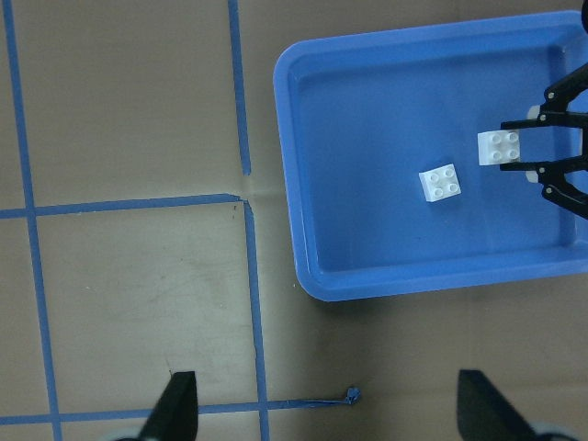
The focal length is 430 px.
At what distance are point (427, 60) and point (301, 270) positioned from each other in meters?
0.260

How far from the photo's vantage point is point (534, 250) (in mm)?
469

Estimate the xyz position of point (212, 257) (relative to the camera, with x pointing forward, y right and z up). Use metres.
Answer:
(0.475, -0.093, -0.039)

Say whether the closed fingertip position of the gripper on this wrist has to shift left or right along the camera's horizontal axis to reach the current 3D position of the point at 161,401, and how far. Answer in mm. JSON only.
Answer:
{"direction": "left", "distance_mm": 51}

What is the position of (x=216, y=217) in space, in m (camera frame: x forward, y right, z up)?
(0.471, -0.088, 0.006)

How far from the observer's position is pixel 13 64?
1.504 feet

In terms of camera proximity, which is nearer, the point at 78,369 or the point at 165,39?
the point at 165,39

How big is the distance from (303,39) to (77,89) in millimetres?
250

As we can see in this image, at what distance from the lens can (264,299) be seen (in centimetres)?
47.8

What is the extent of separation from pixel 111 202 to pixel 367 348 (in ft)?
1.077

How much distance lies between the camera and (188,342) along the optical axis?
19.01 inches

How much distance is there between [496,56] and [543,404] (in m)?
0.392

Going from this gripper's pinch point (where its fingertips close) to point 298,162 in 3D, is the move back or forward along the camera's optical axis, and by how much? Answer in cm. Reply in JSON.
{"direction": "forward", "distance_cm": 28.1}

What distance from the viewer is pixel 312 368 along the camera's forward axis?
484mm

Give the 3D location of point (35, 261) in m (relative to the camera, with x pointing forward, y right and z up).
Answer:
(0.476, -0.292, -0.044)

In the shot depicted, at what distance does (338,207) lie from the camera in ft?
1.534

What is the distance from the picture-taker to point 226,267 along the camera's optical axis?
1.559ft

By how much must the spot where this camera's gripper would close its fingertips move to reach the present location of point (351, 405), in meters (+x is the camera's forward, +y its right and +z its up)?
(0.327, 0.050, -0.152)

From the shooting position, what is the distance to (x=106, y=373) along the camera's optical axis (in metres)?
0.487

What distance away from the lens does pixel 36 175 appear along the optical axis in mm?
468

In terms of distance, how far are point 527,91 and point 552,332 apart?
26.8cm

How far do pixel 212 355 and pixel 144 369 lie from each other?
3.15 inches

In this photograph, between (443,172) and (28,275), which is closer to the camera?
(443,172)

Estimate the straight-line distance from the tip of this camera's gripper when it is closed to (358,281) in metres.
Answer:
0.307
